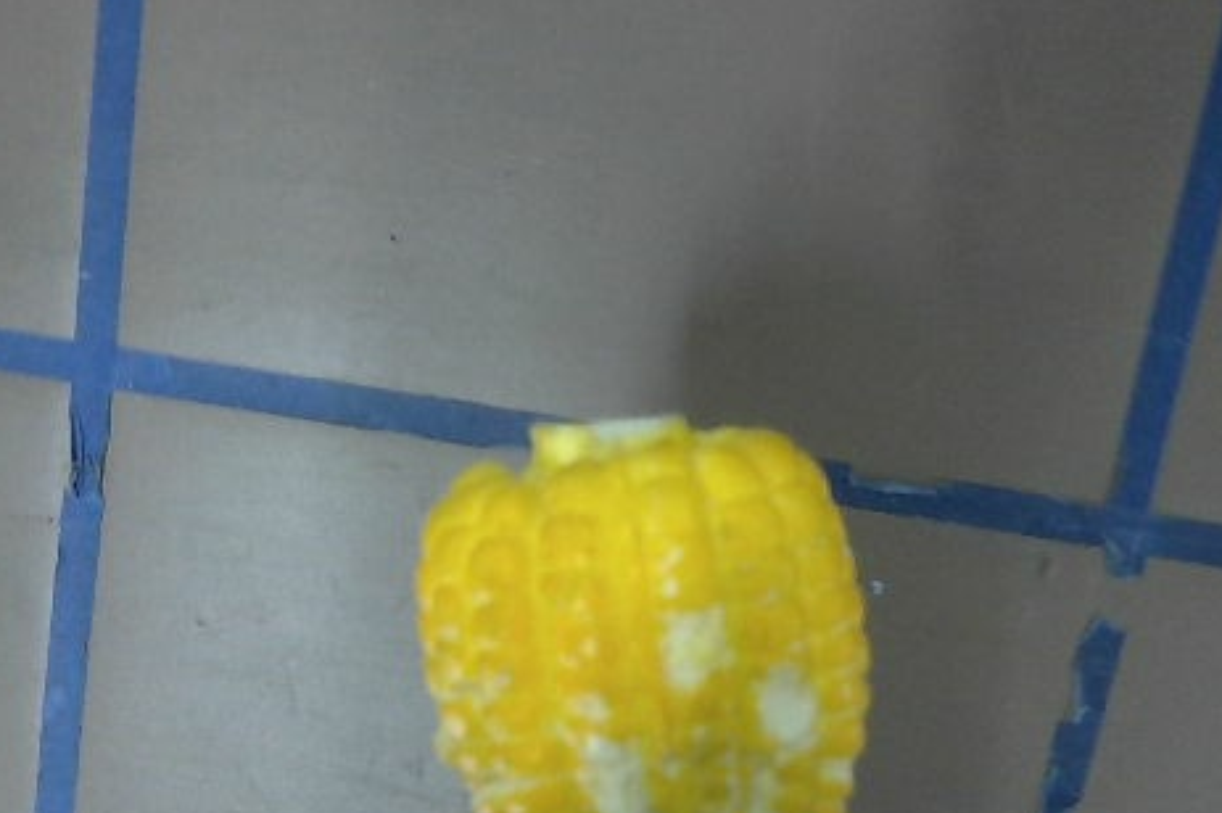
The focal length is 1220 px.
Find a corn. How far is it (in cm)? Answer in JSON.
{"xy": [642, 603], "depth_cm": 12.9}
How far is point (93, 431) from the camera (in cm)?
28.6
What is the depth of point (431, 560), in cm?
14.3
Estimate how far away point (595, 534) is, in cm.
13.3
